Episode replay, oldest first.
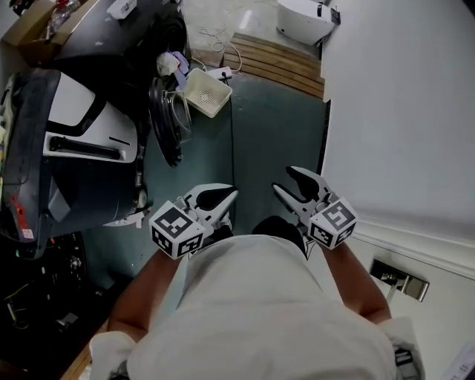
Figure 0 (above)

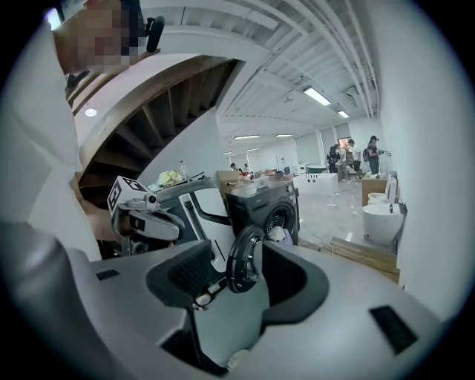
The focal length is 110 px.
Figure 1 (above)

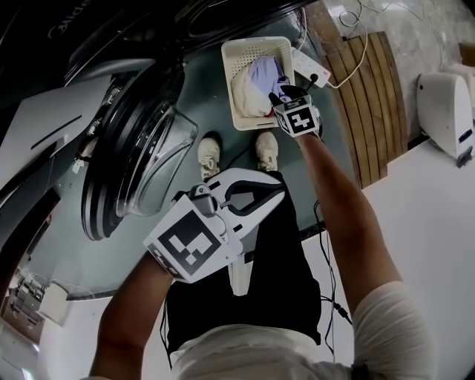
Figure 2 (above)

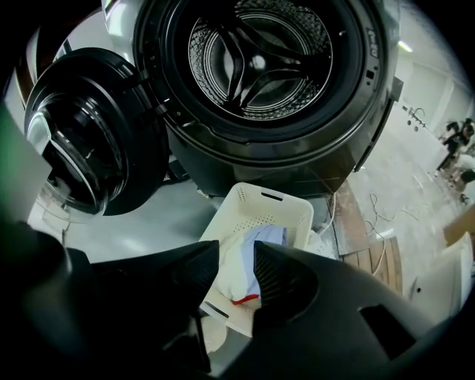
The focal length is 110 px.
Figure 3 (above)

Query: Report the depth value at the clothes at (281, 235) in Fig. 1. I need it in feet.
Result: 3 feet
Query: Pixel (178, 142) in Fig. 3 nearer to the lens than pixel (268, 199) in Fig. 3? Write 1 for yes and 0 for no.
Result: 1
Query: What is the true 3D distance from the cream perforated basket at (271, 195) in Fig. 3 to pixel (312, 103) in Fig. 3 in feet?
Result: 1 foot
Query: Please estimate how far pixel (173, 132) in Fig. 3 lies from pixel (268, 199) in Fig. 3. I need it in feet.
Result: 1 foot
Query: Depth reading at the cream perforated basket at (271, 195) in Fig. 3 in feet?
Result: 1 foot
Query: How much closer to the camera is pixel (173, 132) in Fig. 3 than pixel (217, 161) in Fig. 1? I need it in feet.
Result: 6 feet
